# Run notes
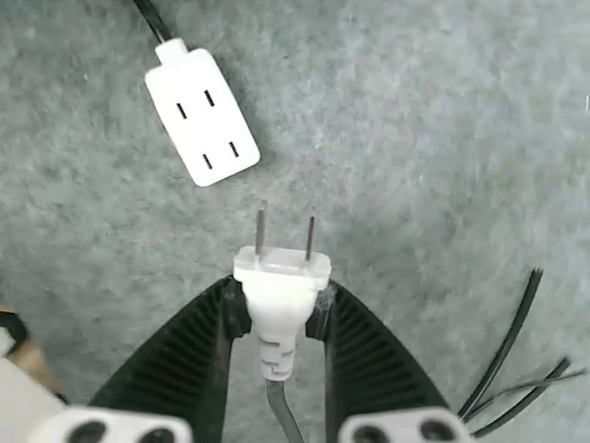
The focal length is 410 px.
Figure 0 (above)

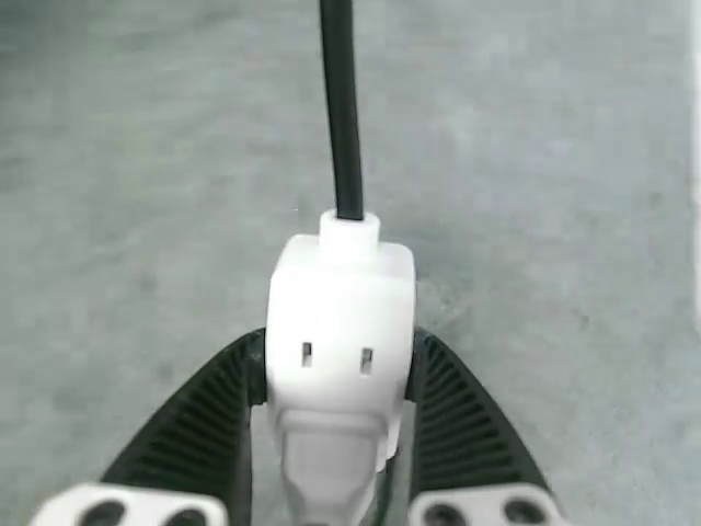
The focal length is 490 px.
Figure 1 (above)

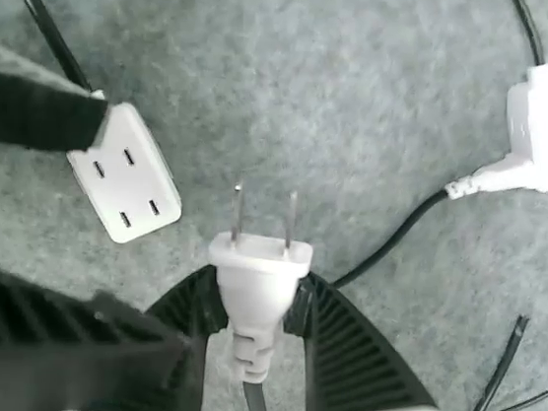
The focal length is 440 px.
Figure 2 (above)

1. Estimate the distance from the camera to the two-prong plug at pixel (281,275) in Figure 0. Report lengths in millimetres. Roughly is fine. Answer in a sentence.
The two-prong plug at pixel (281,275) in Figure 0 has a depth from the camera of 108 mm.
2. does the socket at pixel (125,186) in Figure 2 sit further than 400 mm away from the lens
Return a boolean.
false
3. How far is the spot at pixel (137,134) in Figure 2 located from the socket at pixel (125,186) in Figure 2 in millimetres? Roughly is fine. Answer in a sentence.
The direct distance between the spot at pixel (137,134) in Figure 2 and the socket at pixel (125,186) in Figure 2 works out to 21 mm.
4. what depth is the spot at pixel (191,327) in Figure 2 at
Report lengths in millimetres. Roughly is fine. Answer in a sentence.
The image puts the spot at pixel (191,327) in Figure 2 at a depth of 104 mm.
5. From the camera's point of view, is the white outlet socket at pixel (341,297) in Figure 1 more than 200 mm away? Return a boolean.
false
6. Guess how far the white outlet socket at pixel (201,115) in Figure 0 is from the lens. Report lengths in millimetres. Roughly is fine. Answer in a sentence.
The depth at the white outlet socket at pixel (201,115) in Figure 0 is 167 mm.
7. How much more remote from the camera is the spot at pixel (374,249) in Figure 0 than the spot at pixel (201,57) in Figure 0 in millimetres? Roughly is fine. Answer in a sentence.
The spot at pixel (374,249) in Figure 0 is more remote from the camera than the spot at pixel (201,57) in Figure 0 by 62 mm.
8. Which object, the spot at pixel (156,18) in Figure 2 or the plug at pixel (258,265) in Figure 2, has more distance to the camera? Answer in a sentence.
Seen from the camera, of the spot at pixel (156,18) in Figure 2 and the plug at pixel (258,265) in Figure 2 the further one is the spot at pixel (156,18) in Figure 2.
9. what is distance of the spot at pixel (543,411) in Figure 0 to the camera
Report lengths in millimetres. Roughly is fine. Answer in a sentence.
In camera coordinates, the spot at pixel (543,411) in Figure 0 has a depth of 291 mm.
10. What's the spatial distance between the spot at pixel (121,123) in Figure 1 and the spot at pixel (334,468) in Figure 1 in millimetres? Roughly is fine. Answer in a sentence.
The distance from the spot at pixel (121,123) in Figure 1 to the spot at pixel (334,468) in Figure 1 is 150 mm.
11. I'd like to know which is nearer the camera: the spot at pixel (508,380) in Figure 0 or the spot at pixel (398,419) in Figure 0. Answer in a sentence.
Measured from the camera, the closer of the spot at pixel (508,380) in Figure 0 and the spot at pixel (398,419) in Figure 0 is the spot at pixel (398,419) in Figure 0.
